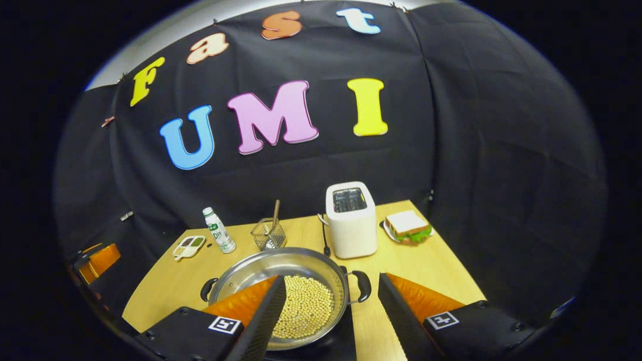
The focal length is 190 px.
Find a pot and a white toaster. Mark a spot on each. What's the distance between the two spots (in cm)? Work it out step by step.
Pot: at (288, 261), depth ≈ 41.7 cm
White toaster: at (350, 204), depth ≈ 51.1 cm
Offset in the image plane ≈ 21.5 cm
Depth offset = 51.1 − 41.7 = 9.4 cm
Total distance = √(offset in the image plane² + depth offset²) = √(21.5² + 9.4²) = 23.5 cm
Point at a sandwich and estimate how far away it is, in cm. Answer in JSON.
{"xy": [407, 226], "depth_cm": 51.5}
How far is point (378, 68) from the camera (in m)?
0.673
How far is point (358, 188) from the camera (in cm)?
60.0
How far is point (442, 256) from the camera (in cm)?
42.2
